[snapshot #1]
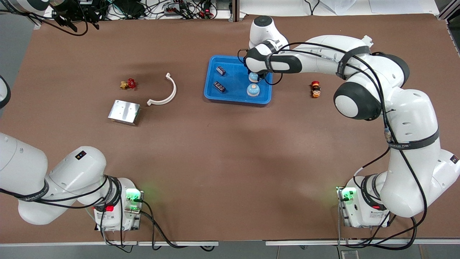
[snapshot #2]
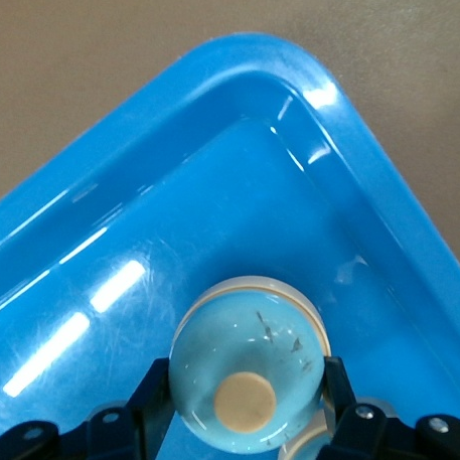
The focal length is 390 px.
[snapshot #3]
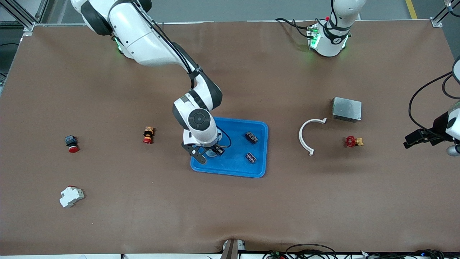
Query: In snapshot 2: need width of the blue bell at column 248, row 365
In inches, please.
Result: Probably around 2.1 inches.
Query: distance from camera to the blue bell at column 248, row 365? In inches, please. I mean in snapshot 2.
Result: It's roughly 5.0 inches from the lens.
